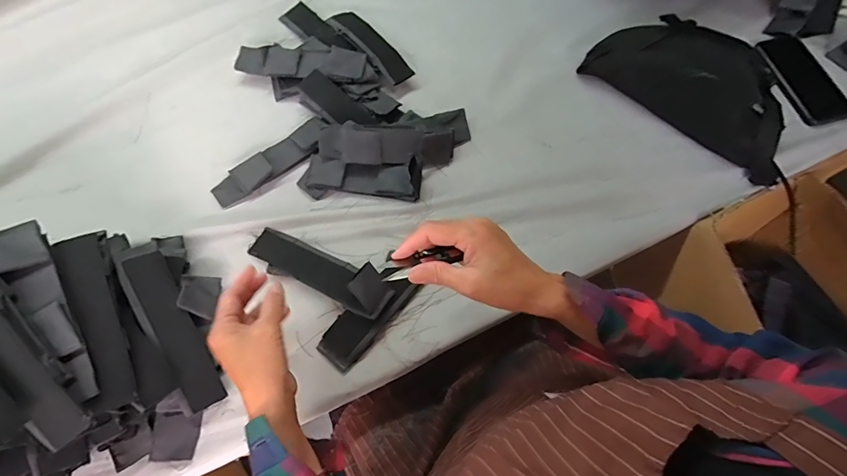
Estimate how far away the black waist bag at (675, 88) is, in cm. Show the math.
Edges: (586, 54), (778, 174)
Real size ≈ 32.5 cm
Apparent size = sqrt((778 - 586)^2 + (174 - 54)^2) = 226 px
Focal length ≈ 410 px
Depth = focal length * real size / apparent size = 410 * 32.5 / 226 = 59.0 cm
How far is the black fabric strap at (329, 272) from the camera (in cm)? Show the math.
Edges: (261, 233), (388, 302)
Real size ≈ 17.5 cm
Apparent size = sqrt((388 - 261)^2 + (302 - 233)^2) = 145 px
Depth = focal length * real size / apparent size = 410 * 17.5 / 145 = 49.5 cm
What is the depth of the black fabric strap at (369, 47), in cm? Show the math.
Edges: (338, 13), (405, 80)
Real size ≈ 14.8 cm
Apparent size = sqrt((405 - 338)^2 + (80 - 13)^2) = 95 px
Depth = focal length * real size / apparent size = 410 * 14.8 / 95 = 63.9 cm
